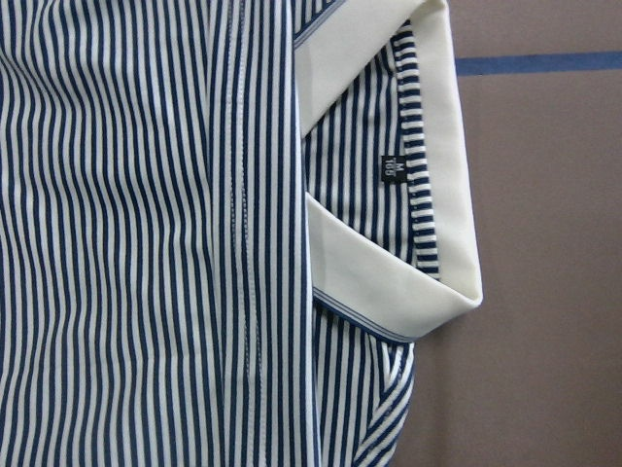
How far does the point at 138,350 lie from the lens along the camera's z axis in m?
0.233

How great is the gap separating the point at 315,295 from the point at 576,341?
0.449 ft

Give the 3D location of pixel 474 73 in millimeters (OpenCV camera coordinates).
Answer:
(88, -86, 244)

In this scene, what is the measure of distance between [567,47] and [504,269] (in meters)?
0.127

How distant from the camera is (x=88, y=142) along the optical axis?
0.241 metres

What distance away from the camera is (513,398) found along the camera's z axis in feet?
0.754

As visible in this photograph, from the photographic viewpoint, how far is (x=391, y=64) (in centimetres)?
23.8

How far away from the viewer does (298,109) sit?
0.234 metres

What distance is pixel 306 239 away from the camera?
0.225m

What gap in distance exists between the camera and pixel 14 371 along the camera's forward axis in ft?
0.775

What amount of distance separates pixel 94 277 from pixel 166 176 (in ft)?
0.219

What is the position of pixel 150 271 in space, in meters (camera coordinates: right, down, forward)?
(-0.085, 0.021, 0.235)

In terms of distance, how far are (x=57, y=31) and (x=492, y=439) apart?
316 millimetres

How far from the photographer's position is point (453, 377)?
0.760 feet

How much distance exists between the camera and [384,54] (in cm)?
23.9

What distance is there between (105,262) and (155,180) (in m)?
0.051

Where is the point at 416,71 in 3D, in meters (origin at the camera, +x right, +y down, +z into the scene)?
(0.054, -0.084, 0.235)

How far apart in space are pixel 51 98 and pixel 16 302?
4.44 inches
